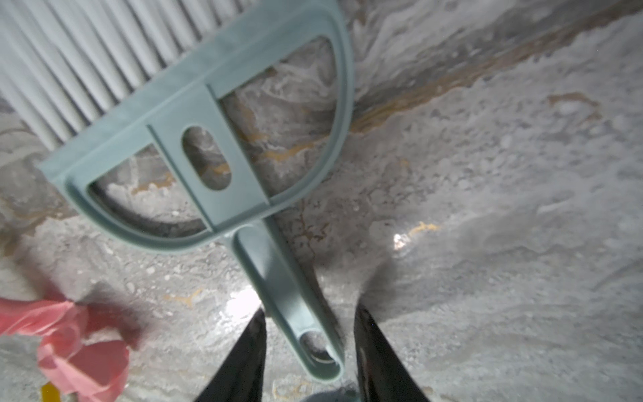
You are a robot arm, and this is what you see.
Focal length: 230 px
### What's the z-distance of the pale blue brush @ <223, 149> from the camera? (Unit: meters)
0.074 m.

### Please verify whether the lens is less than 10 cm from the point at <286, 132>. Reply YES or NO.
YES.

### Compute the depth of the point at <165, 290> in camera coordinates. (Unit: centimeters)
10.1 cm.

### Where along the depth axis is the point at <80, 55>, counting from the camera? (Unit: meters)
0.071 m.

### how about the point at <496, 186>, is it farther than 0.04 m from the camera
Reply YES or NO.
YES.

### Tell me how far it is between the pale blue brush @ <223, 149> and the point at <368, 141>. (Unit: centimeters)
4.7 cm.

